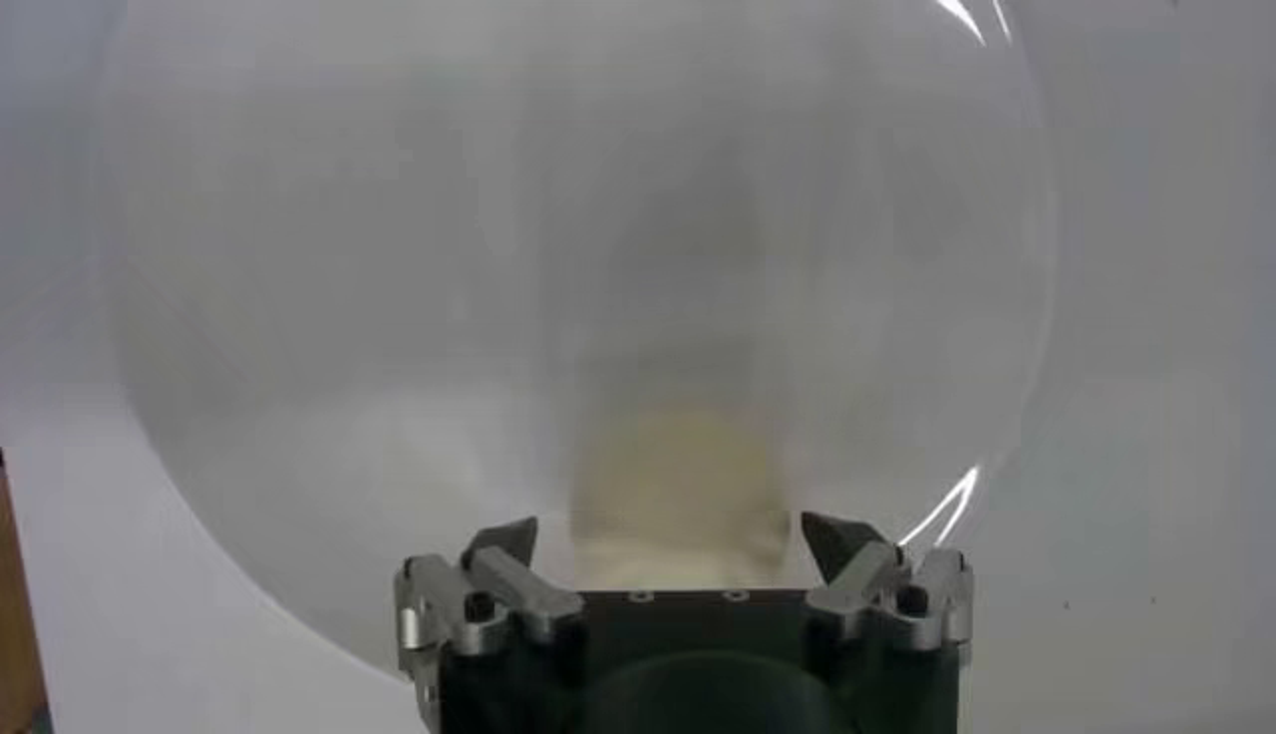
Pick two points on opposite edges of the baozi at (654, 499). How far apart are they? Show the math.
Physical size ≈ 8.1 cm
Edges: (573, 499), (786, 499)
Size in pixels = 786 - 573 = 213 px
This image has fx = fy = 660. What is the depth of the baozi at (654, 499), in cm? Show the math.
Depth = focal length * physical size / size in pixels = 660 * 8.1 / 213 = 25.1 cm
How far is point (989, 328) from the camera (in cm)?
24.5
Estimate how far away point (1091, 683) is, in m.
0.290
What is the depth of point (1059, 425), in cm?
26.9
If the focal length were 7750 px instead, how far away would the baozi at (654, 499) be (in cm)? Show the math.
Depth = focal length * physical size / size in pixels = 7750 * 8.1 / 213 = 294.7 cm
